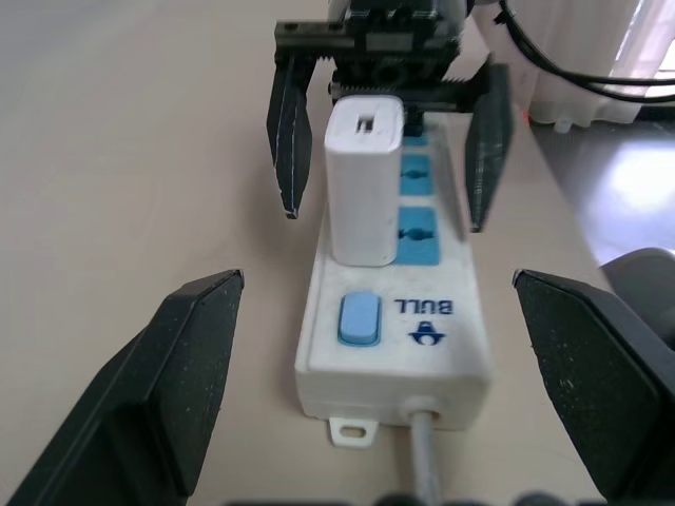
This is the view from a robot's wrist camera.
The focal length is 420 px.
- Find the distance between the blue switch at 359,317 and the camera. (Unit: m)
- roughly 0.124m
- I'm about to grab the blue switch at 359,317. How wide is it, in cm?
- roughly 1.2cm
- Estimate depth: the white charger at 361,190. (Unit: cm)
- roughly 11.9cm
